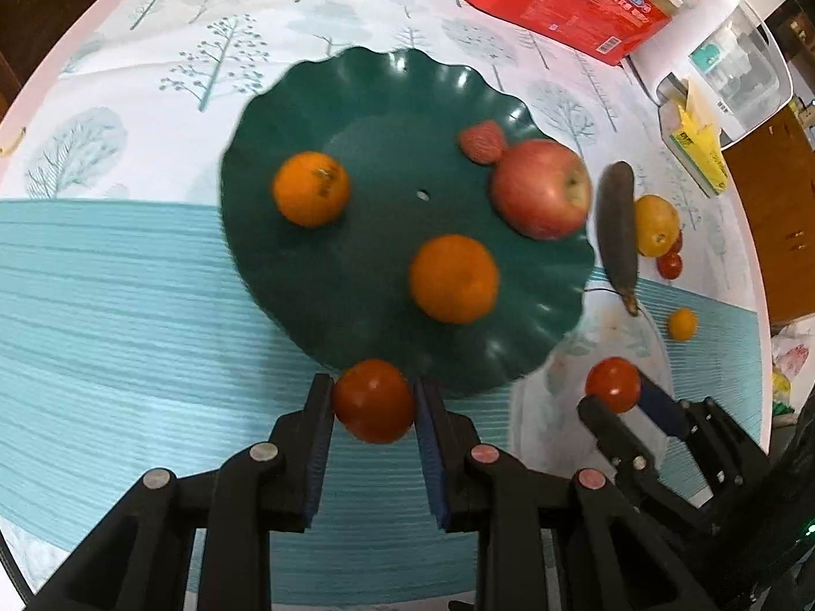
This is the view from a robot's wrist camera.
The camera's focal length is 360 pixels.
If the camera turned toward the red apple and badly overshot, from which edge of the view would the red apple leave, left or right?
Left.
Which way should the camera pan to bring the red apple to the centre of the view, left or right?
Right.
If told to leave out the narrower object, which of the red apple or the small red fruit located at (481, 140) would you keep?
The red apple.
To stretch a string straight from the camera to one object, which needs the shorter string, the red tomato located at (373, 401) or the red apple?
The red tomato.
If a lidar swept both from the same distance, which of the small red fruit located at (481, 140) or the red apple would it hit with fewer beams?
The small red fruit.
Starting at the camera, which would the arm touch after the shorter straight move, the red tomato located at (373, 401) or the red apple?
The red tomato.
